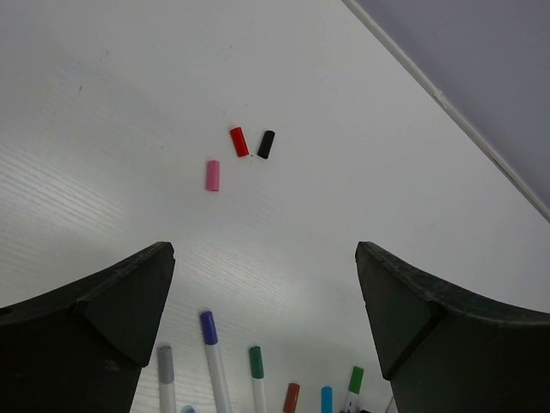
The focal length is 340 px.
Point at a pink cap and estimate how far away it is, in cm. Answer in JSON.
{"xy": [212, 167], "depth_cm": 33.9}
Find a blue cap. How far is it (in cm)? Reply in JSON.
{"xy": [207, 317], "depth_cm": 32.5}
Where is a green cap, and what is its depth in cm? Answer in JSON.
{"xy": [256, 366], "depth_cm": 34.7}
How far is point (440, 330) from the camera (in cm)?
7.5
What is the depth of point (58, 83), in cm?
27.9
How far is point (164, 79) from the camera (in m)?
0.325
